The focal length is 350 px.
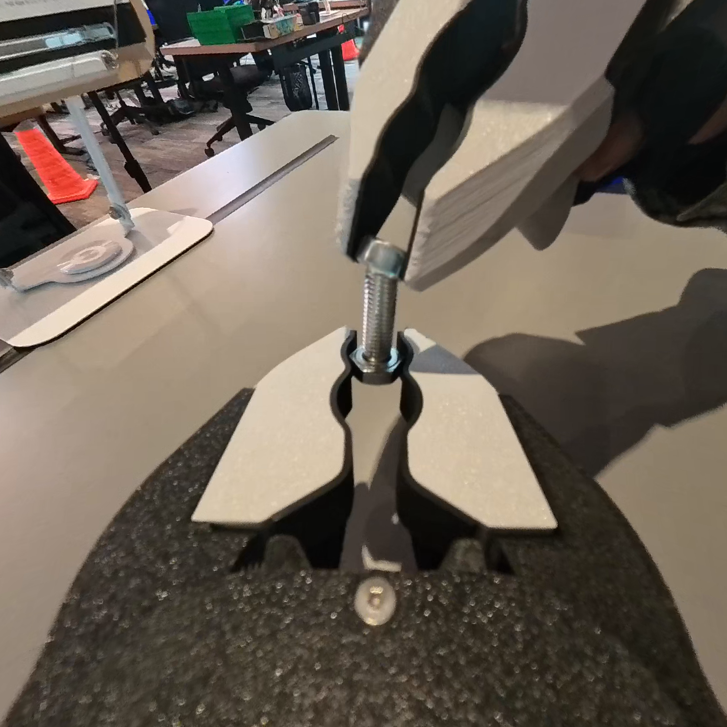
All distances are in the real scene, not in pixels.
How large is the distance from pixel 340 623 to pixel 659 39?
4.52 inches

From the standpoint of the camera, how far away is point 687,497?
0.169m

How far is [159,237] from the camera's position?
1.373 ft

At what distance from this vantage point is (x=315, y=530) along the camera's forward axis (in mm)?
71

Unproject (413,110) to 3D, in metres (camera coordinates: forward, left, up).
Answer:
(0.091, -0.014, 0.067)

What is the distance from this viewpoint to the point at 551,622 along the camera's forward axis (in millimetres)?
47

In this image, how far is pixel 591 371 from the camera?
0.735 ft

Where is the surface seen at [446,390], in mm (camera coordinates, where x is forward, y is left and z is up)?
(95, -23, -7)

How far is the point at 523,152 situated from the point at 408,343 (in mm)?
60

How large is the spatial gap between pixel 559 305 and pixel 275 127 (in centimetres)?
66.0

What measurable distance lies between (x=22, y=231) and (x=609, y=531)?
1364 mm

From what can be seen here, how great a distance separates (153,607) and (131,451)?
0.215 meters

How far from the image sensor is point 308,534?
2.78 inches

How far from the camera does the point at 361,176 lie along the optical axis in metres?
0.091

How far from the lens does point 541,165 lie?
0.073 meters

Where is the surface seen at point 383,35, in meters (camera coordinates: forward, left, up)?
(0.099, -0.006, 0.094)

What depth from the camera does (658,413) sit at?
0.199 meters

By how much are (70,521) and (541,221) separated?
10.83 inches
